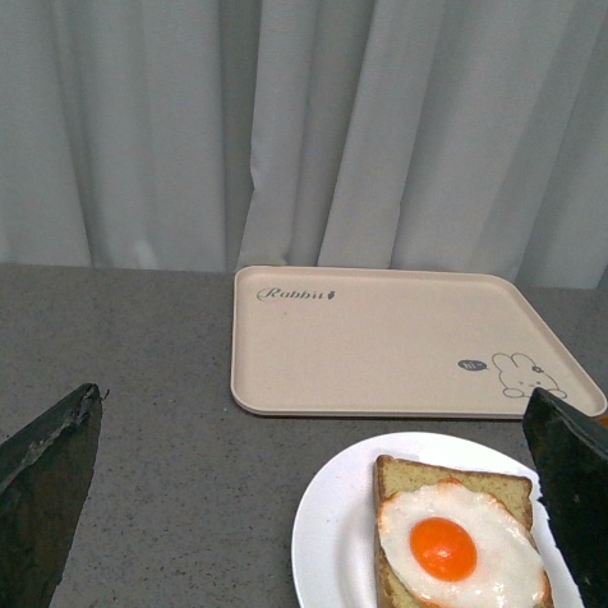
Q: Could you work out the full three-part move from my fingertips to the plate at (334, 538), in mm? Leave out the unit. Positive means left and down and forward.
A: -40, 247, 147
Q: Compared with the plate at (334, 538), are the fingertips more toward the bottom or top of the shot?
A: top
